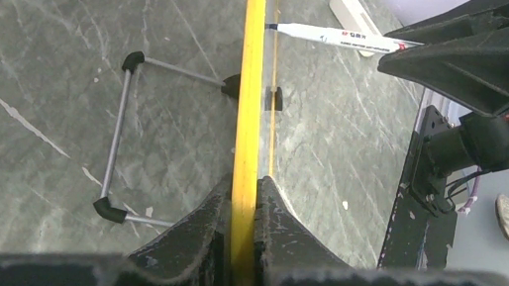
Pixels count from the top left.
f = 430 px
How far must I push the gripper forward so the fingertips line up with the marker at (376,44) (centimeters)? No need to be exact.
12

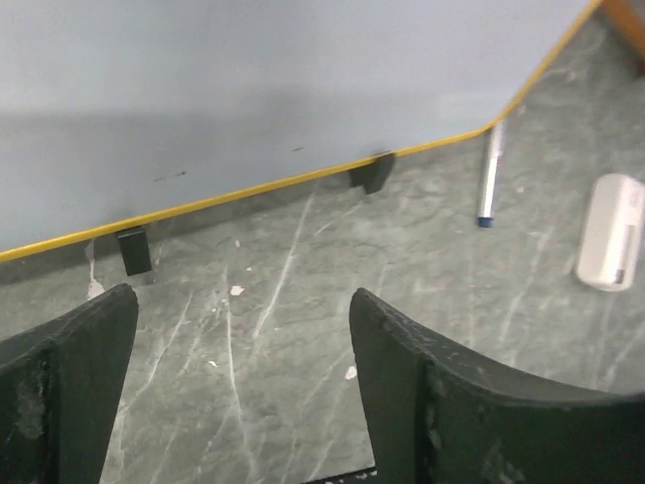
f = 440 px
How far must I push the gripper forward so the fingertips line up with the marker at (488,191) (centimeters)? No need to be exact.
17

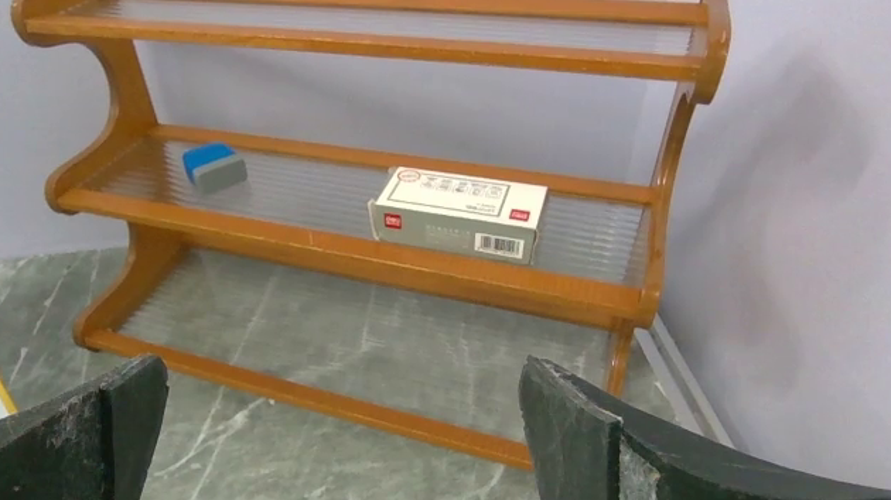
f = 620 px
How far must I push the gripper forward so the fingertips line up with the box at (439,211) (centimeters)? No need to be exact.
23

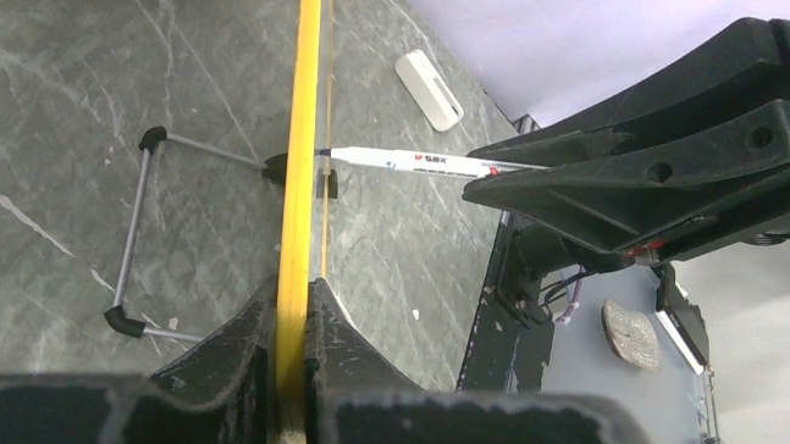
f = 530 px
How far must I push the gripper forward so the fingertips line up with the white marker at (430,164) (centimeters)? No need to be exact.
9

